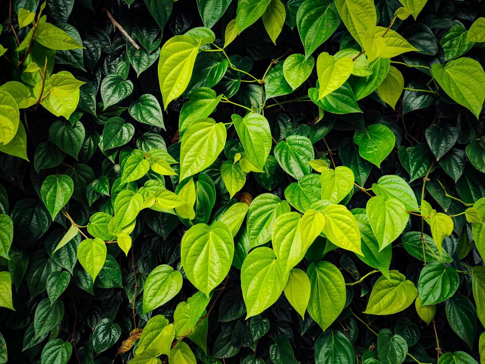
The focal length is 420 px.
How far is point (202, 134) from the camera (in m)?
0.61
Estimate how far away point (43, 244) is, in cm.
72.7
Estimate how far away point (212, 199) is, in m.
0.66
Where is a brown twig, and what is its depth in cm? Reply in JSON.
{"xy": [136, 286], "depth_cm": 72.5}
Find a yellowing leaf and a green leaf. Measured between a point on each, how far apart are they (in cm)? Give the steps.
Yellowing leaf: pixel (176, 65), depth ≈ 62.0 cm
Green leaf: pixel (206, 254), depth ≈ 62.1 cm
Offset in the image plane ≈ 28.4 cm
Depth offset = 62.1 - 62.0 = 0.1 cm
Total distance = √(offset in the image plane² + depth offset²) = √(28.4² + 0.1²) = 28.4 cm
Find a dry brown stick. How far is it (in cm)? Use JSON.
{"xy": [120, 28], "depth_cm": 68.2}
